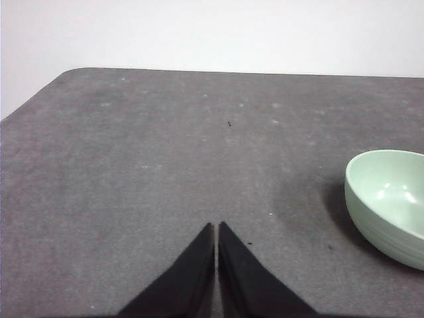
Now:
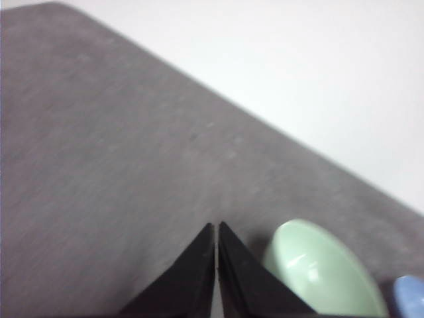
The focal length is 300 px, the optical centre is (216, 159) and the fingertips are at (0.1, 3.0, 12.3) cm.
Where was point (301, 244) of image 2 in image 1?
[382, 172]
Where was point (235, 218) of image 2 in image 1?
[302, 177]
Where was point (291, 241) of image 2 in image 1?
[368, 174]
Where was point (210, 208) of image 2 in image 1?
[272, 179]
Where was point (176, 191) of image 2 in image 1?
[231, 178]
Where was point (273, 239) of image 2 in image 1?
[344, 181]
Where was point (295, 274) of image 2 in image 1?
[389, 204]
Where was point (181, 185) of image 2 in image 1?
[235, 171]
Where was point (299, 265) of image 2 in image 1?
[390, 194]
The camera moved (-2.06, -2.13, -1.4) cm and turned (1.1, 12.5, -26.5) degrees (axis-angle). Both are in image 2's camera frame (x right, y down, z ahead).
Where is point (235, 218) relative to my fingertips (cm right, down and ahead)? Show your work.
Same point in image 1: (302, 177)
Lens distortion: small
With the camera's turn undone = (302, 177) rotated by (-1.1, -12.5, 26.5) degrees = (219, 203)
Disparity in x = 219 - 235 = -16 px
Pixels from centre = 219 - 216 = 3 px
Depth = (focal length · move right - pixels from centre · move ahead) / disparity = (300 · (-2.06) - 3 · (-1.4)) / (-16) = (-618 - (-4.2)) / (-16) = -613.8 / (-16) = 38.4 cm
Right of the camera = (x - centre x) · depth / focal length = (235 - 216) · 38.4 / 300 = 2.4 cm
Down from the camera = (y - centre y) · depth / focal length = (218 - 159) · 38.4 / 300 = 7.6 cm
From the fingertips = (right, down, depth) - fingertips = (2.4, 7.6, 38.4) - (0.1, 3.0, 12.3) = (2.3, 4.6, 26.1) cm
Is that point where the fingertips would close? no
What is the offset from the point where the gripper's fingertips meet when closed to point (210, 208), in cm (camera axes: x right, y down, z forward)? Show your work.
Same point in image 1: (272, 179)
Lens distortion: small
With the camera's turn undone = (272, 179) rotated by (-1.1, -12.5, 26.5) degrees = (192, 192)
Disparity in x = 192 - 210 = -18 px
Pixels from centre = 192 - 216 = -24 px
Depth = (focal length · move right - pixels from centre · move ahead) / disparity = (300 · (-2.06) - (-24) · (-1.4)) / (-18) = (-618 - 33.6) / (-18) = -651.6 / (-18) = 36.2 cm
Right of the camera = (x - centre x) · depth / focal length = (210 - 216) · 36.2 / 300 = -0.7 cm
Down from the camera = (y - centre y) · depth / focal length = (208 - 159) · 36.2 / 300 = 5.9 cm
From the fingertips = (right, down, depth) - fingertips = (-0.7, 5.9, 36.2) - (0.1, 3.0, 12.3) = (-0.8, 2.9, 23.9) cm
Is that point where the fingertips would close? no
